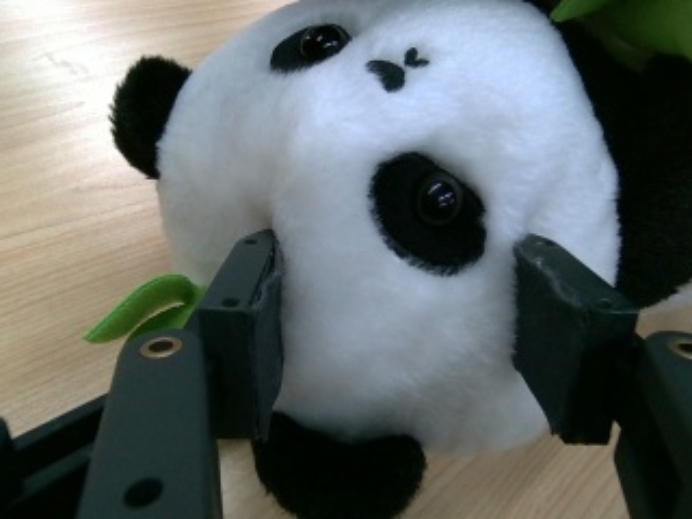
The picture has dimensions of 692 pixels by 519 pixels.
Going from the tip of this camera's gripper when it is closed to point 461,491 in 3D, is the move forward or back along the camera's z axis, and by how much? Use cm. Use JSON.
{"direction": "forward", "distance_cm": 3.1}

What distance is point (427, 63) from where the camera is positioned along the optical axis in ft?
0.273

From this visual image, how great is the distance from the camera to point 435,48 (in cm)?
8.5

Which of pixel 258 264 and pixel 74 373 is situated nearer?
pixel 258 264

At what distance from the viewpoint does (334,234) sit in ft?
0.269

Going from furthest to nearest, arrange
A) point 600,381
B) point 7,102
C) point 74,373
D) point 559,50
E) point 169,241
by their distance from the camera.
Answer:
1. point 7,102
2. point 74,373
3. point 169,241
4. point 559,50
5. point 600,381

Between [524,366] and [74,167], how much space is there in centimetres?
19.9

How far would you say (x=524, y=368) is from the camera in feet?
0.275

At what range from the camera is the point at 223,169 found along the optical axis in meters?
0.099

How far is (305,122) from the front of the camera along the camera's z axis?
83 mm

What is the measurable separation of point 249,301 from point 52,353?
116 mm

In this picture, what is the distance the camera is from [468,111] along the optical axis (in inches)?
3.21

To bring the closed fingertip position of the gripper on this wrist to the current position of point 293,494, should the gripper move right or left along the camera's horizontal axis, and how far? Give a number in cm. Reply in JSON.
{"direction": "left", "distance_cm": 2.0}

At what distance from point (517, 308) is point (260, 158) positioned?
0.184 ft

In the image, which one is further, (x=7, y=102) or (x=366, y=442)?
(x=7, y=102)

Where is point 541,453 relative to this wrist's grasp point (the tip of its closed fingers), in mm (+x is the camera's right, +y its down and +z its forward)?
(56, 57, 42)

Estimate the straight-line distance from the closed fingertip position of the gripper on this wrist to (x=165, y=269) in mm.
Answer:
100

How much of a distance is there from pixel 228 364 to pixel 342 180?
0.035 metres

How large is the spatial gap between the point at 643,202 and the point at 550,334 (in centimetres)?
5.3

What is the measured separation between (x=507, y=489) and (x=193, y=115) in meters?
0.141

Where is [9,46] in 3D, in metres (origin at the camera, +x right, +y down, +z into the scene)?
(-0.178, -0.113, 0.247)

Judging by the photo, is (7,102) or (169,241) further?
(7,102)

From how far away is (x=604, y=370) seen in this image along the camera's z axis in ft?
0.220

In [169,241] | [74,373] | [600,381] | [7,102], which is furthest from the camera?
[7,102]

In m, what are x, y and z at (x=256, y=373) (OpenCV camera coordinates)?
(-0.013, 0.017, 0.070)

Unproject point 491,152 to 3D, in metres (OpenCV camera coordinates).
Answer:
(0.026, -0.019, 0.082)

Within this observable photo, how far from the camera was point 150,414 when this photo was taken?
0.054m
